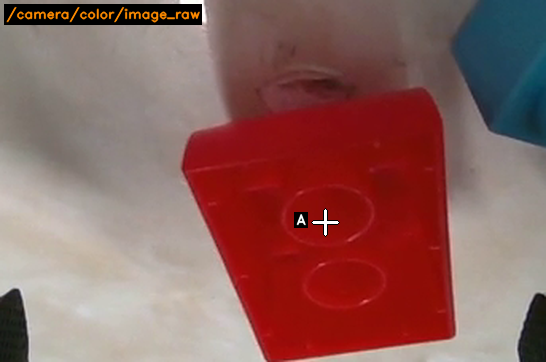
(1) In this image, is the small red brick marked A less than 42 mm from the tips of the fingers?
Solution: Yes.
